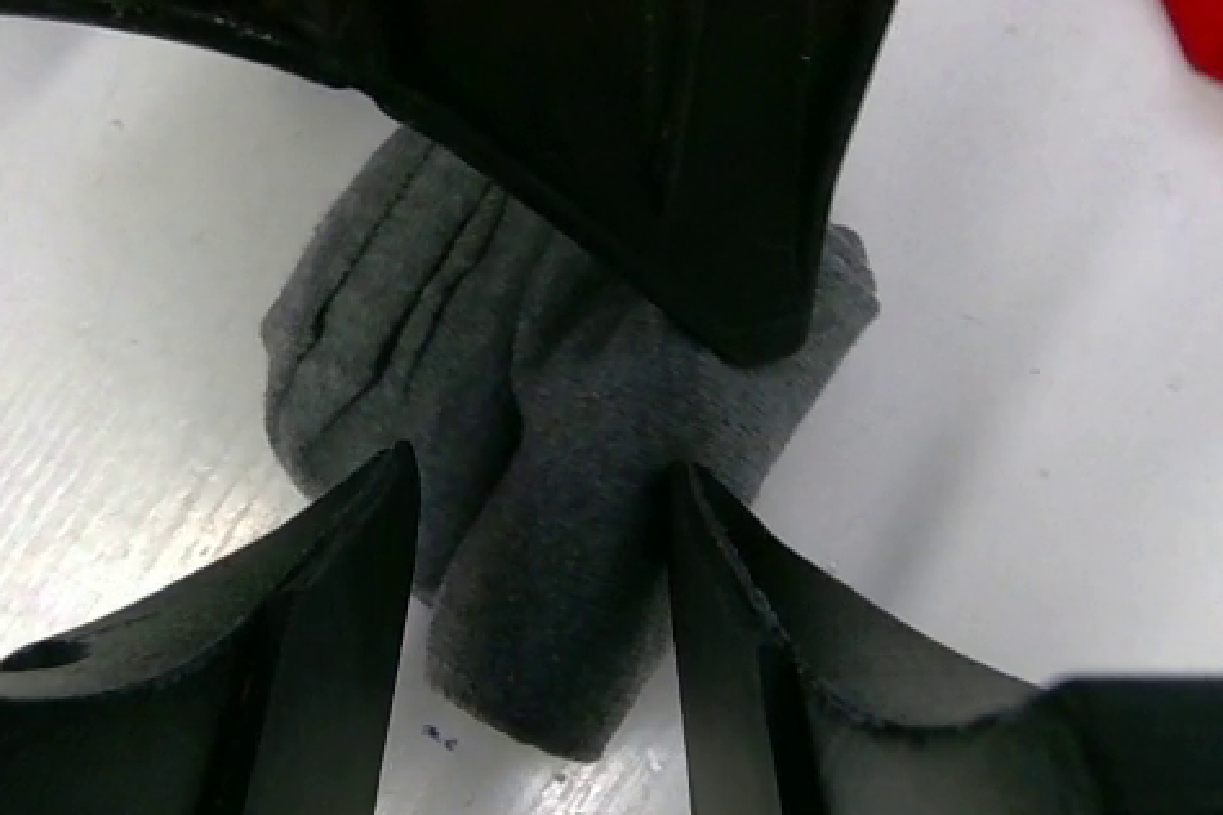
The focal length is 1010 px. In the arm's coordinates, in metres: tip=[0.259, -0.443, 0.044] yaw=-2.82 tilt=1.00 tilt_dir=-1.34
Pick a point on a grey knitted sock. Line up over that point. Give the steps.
Grey knitted sock: at (393, 315)
Where the gripper would land: (541, 479)
Error right in the picture ≈ -0.022 m
Error up in the picture ≈ 0.024 m
Picture right, in the arm's axes = (cos(yaw), sin(yaw)) = (cos(-2.82), sin(-2.82)) = (-0.949, -0.316)
Picture up, in the arm's axes = (-sin(yaw), cos(yaw)) = (0.316, -0.949)
Move = error right × picture right + error up × picture up = -0.022 × (-0.949, -0.316) + 0.024 × (0.316, -0.949) = (0.028, -0.016) m
Goal = tip + move = (0.259, -0.443) + (0.028, -0.016) = (0.287, -0.459) m
Distance to move = √(0.028² + (-0.016)²) = 0.032 m
Lined up already (within 0.02 m)? 0.032 ≥ 0.02, so no
